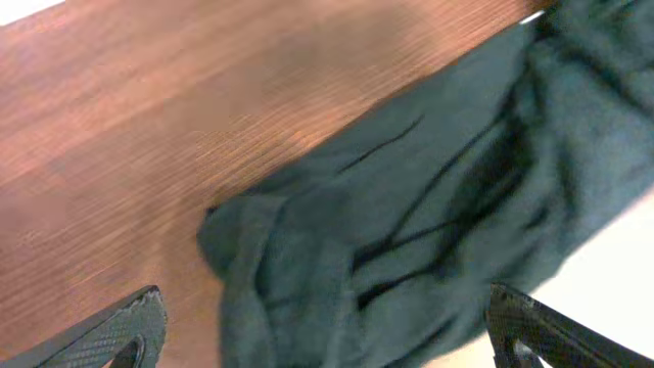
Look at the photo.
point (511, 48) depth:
319 millimetres
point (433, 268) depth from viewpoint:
240 millimetres
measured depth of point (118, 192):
264 millimetres
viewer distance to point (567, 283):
260 millimetres
